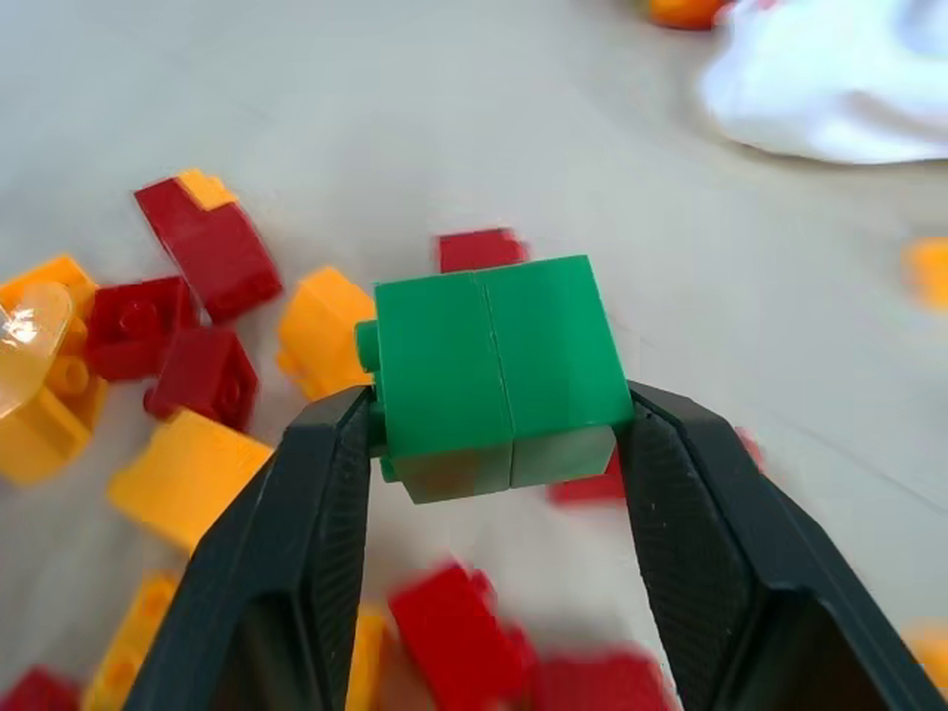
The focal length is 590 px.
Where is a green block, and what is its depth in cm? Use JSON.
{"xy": [560, 366], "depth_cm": 9.5}
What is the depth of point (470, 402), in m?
0.093
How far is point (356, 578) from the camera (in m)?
0.078
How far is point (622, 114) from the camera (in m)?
0.300
